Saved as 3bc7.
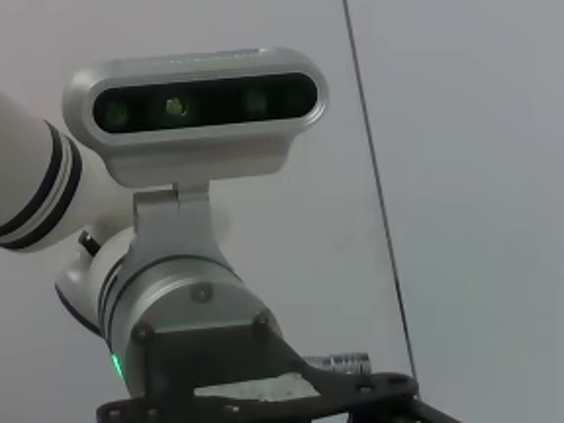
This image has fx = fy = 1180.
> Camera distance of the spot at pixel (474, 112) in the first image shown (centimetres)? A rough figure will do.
Roughly 86 cm
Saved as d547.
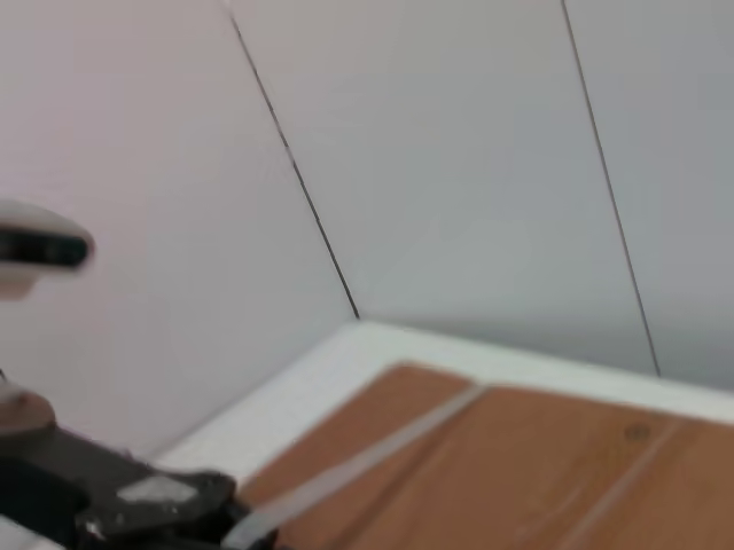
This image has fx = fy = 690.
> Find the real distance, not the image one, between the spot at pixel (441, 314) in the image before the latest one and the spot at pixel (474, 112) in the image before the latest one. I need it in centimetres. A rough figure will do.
Roughly 15 cm
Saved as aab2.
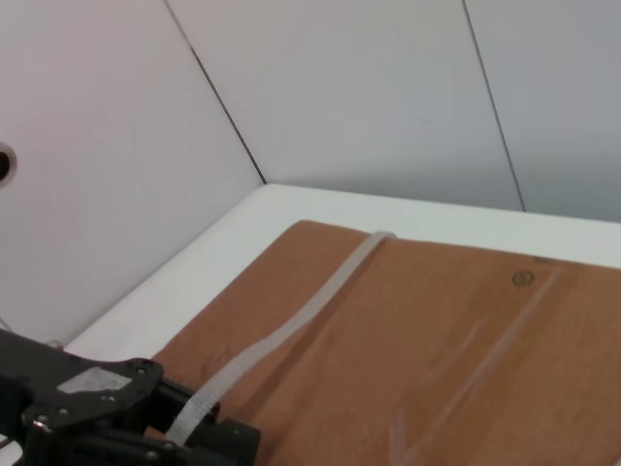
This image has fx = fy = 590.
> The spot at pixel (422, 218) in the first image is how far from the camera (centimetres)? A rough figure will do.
Roughly 86 cm
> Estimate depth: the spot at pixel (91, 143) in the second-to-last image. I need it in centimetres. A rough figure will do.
Roughly 78 cm
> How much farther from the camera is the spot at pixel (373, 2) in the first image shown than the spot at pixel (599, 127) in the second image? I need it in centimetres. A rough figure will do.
22 cm
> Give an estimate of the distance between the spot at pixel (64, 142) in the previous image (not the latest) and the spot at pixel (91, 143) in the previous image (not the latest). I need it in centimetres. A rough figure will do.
Roughly 3 cm
